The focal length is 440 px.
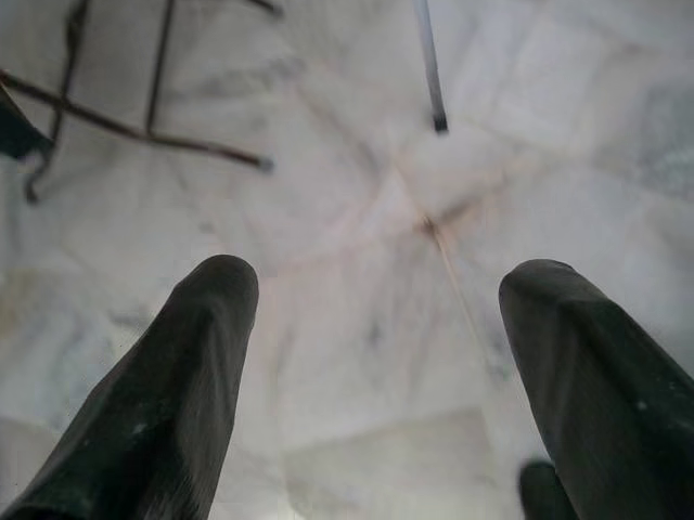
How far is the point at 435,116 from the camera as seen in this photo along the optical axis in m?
0.79

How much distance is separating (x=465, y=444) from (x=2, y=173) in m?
1.22

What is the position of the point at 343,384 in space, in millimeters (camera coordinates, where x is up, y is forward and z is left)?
(-196, 721, 9)

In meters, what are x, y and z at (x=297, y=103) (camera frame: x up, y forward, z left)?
(0.331, 0.885, 0.105)

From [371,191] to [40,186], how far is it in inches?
31.94

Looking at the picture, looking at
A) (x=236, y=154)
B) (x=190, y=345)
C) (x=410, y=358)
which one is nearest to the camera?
(x=190, y=345)

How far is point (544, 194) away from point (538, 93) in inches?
8.26

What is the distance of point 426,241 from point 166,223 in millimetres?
537

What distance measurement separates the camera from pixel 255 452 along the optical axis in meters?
0.72

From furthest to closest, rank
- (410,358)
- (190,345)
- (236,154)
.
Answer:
(236,154), (410,358), (190,345)

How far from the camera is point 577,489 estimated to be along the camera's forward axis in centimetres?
7.2

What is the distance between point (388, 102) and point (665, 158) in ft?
1.58

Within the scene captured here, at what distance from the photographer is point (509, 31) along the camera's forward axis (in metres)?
0.83

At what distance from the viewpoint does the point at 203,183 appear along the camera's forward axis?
0.91 m

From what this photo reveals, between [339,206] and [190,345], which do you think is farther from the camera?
[339,206]

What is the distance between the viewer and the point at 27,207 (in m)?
1.02

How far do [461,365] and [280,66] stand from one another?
701 millimetres

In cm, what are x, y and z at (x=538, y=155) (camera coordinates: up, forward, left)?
(19.0, 74.9, -32.7)

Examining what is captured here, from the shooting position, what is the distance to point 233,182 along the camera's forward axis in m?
0.89

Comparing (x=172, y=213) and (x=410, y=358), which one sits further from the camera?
(x=172, y=213)

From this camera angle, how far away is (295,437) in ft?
2.33

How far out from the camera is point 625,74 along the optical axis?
0.79 metres
